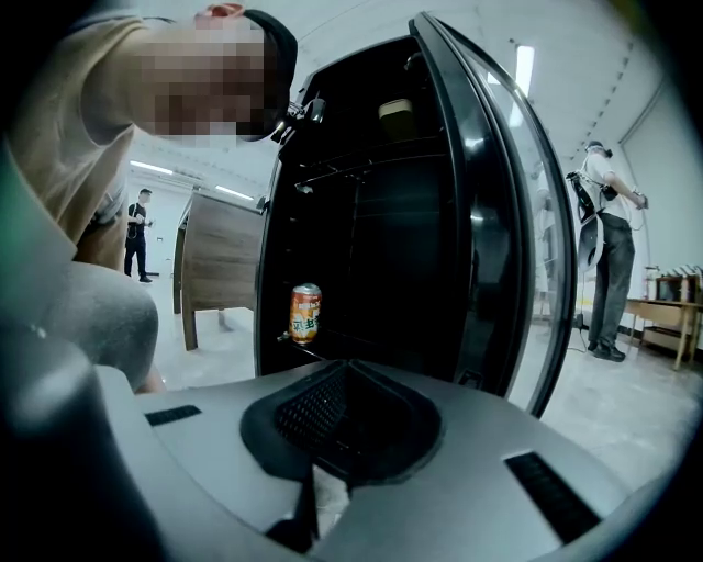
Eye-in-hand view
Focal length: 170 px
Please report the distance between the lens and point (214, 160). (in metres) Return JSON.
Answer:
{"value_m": 2.803}
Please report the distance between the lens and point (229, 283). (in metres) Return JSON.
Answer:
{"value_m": 0.746}
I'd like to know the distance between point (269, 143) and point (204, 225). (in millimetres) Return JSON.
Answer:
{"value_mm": 3310}
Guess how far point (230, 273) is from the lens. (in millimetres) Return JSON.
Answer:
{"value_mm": 747}
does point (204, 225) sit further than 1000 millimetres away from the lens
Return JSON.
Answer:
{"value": false}
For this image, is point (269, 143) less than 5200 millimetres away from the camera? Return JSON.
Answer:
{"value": true}
